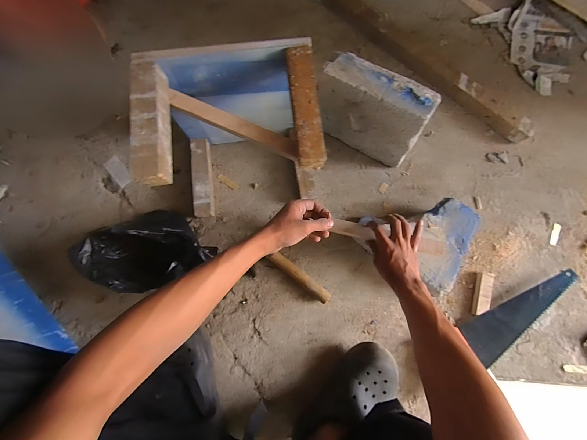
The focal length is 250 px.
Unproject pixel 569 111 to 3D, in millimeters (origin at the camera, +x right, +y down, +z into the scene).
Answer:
(777, -304, 694)

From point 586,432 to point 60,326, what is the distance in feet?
3.82

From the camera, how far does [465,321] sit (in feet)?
1.91

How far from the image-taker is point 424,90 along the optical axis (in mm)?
466

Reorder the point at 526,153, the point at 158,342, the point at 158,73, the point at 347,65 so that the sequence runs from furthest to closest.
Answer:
the point at 526,153
the point at 347,65
the point at 158,73
the point at 158,342

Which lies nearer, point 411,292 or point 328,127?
point 411,292

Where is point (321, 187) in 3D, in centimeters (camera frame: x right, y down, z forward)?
(7.3, -8.6, 64.6)

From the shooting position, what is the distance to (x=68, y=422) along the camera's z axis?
19.8cm

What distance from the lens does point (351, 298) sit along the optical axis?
1.952 feet

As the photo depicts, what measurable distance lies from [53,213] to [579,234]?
1328 mm

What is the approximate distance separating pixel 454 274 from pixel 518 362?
27.6cm

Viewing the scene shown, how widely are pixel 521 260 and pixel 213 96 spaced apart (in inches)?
31.77

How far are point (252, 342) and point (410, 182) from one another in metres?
0.56

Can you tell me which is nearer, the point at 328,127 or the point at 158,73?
the point at 158,73

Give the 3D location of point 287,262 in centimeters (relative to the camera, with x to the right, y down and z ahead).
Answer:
(-1.5, 9.9, 58.1)

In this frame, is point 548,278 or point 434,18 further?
point 434,18

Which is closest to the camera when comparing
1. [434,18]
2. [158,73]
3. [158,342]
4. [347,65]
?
[158,342]

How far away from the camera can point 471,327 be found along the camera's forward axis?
0.57m

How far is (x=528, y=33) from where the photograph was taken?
0.73m

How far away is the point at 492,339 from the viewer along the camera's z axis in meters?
0.55

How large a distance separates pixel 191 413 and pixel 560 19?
1.39 metres

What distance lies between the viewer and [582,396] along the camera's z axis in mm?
556

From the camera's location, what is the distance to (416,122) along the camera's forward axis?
1.546 feet
